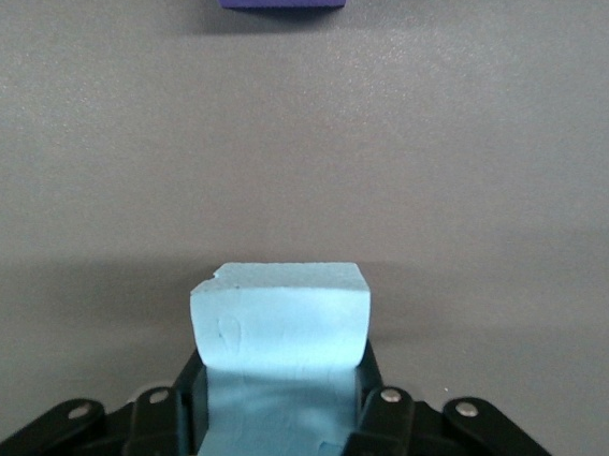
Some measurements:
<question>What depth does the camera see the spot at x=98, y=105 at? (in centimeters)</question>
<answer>20.2 centimetres</answer>
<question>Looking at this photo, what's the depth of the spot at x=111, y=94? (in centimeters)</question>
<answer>20.1 centimetres</answer>
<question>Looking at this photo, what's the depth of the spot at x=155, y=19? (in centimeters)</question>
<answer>19.8 centimetres</answer>
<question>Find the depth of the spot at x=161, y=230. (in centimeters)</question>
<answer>21.1 centimetres</answer>
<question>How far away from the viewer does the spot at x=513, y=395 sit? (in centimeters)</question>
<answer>23.1 centimetres</answer>
